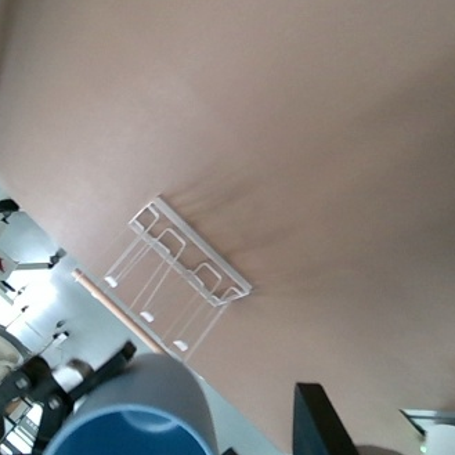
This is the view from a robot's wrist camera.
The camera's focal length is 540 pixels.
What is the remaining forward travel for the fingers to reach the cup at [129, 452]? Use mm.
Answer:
89 millimetres.
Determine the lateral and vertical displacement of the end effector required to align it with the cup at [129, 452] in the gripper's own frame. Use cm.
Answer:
Left 1.3 centimetres / down 7.5 centimetres.
